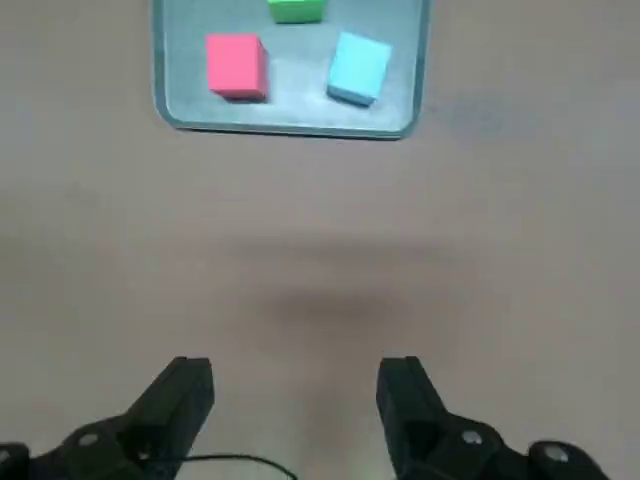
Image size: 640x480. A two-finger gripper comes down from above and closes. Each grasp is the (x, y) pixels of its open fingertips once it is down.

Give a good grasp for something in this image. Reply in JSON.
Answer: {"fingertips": [[206, 70], [271, 69]]}

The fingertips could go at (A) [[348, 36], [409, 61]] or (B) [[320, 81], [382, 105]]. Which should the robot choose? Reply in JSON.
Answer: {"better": "B", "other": "finger_hits_object"}

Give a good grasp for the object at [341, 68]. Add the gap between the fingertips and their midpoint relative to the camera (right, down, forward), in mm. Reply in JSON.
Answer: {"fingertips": [[325, 62], [389, 82]], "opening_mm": 82, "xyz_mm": [42, -210, 470]}

